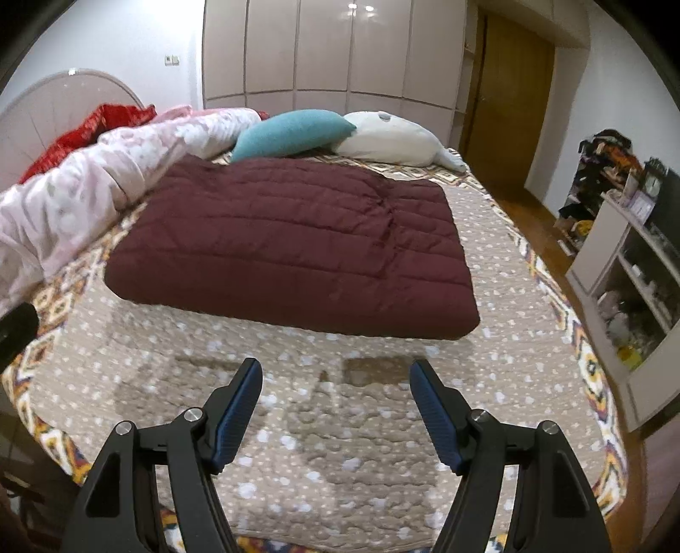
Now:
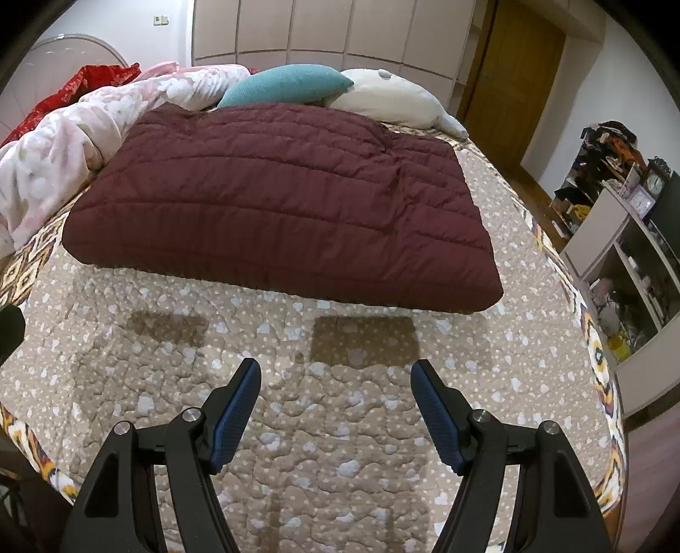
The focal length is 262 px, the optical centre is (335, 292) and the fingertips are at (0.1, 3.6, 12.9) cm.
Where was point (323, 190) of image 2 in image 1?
[328, 244]
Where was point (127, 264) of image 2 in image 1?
[163, 302]
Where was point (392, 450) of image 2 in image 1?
[386, 450]
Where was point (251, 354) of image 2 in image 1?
[273, 375]
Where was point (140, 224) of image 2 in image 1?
[179, 271]
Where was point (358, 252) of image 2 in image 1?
[356, 295]
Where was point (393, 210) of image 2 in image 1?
[384, 258]
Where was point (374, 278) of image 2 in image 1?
[370, 314]
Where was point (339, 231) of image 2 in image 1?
[341, 279]
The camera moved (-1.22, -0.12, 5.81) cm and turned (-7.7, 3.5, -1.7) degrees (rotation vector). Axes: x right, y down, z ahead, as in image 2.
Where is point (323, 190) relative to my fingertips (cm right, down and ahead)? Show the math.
Same point in image 1: (328, 244)
Lens distortion: too large to triangulate
Estimated depth ≈ 20.2 cm
Right of the camera ≈ -1.0 cm
Down from the camera ≈ -8.4 cm
From the fingertips = (right, down, depth) − fingertips = (-1.0, -8.4, 20.2) − (0.1, 3.6, 12.9) = (-1.1, -12.0, 7.3) cm
If I closed now, would that point be between the fingertips? no
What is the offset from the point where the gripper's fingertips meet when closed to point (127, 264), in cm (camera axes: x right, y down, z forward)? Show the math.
Same point in image 1: (163, 302)
Lens distortion: too large to triangulate
Estimated depth ≈ 21.7 cm
Right of the camera ≈ -22.6 cm
Down from the camera ≈ -3.1 cm
From the fingertips = (right, down, depth) − fingertips = (-22.6, -3.1, 21.7) − (0.1, 3.6, 12.9) = (-22.7, -6.7, 8.8) cm
If I closed now, would that point be between the fingertips? no
